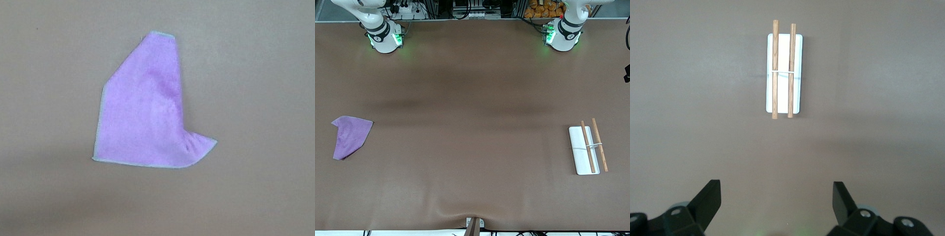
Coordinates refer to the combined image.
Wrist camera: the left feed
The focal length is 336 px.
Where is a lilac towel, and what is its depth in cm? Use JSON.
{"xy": [148, 107], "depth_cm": 59.2}
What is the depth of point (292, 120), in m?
0.60
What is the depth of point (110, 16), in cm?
56.6
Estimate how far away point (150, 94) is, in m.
0.59
